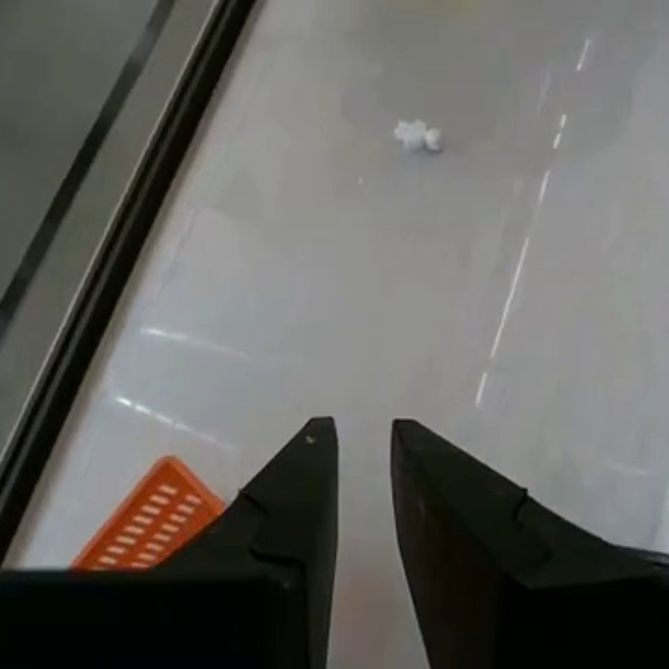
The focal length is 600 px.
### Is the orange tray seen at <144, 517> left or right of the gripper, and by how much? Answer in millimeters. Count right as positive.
-101

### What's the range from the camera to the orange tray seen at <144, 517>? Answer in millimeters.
326

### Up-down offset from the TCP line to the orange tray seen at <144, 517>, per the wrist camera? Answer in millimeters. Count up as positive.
-146

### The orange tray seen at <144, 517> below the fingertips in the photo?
yes

